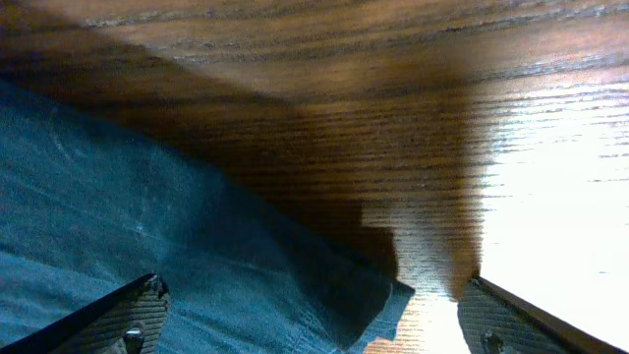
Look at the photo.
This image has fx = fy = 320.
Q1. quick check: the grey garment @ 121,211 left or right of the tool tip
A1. Left.

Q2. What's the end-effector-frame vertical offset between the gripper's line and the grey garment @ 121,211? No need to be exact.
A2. Up: 2 centimeters.

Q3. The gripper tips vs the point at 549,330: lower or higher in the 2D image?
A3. Higher.

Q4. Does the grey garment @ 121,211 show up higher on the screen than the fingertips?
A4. Yes.

